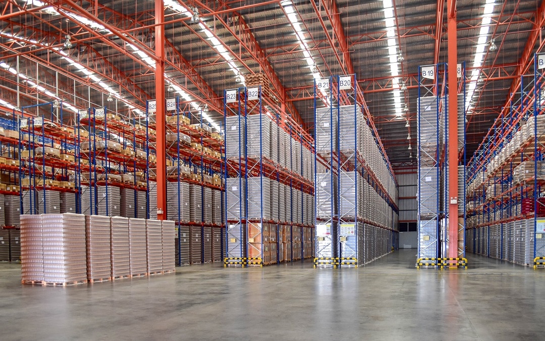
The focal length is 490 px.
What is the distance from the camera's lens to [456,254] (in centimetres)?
1560

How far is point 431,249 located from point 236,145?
7658 millimetres

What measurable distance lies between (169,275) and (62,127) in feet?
32.7

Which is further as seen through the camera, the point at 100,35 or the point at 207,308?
the point at 100,35

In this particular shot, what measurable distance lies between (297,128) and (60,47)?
53.0 feet

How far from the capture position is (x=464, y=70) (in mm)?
15172

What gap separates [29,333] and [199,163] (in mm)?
19466

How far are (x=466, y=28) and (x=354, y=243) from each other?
41.3 ft

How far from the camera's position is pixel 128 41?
684 inches

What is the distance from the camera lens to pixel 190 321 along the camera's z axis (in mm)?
6848

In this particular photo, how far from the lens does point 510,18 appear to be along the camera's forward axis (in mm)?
21484

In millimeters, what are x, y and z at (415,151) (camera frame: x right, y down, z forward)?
(13209, -1777, 45375)

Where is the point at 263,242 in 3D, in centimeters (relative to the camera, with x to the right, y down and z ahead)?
(-33, 257, 1755)

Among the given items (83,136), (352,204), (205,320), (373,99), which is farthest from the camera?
(373,99)

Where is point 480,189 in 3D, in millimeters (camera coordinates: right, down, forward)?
(12653, 1166, 29766)

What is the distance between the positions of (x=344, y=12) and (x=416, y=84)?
837cm

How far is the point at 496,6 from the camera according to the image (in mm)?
21422

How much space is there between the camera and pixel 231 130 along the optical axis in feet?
59.0

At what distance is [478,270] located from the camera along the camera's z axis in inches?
599

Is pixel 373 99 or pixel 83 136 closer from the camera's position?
pixel 83 136

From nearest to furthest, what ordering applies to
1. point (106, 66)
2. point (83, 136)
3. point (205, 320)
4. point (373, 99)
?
point (205, 320) → point (83, 136) → point (106, 66) → point (373, 99)

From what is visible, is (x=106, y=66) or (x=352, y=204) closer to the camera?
(x=352, y=204)

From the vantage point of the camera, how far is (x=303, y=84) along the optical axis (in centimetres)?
3050
